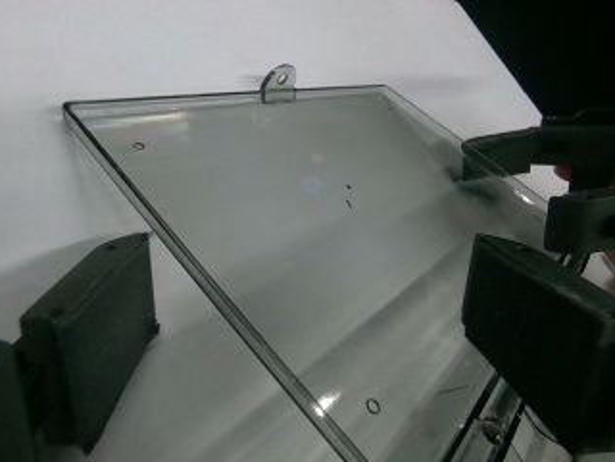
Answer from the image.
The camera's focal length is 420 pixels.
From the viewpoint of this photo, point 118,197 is 11 cm away.
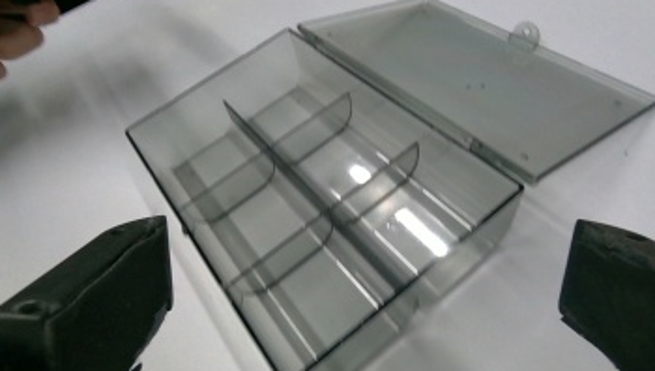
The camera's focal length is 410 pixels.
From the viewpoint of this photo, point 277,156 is 24 cm away.
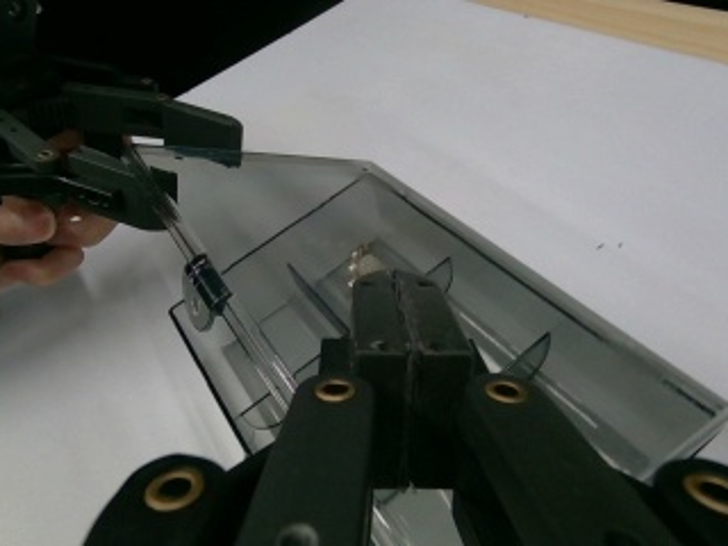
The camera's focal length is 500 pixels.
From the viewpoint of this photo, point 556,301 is 19 cm away.
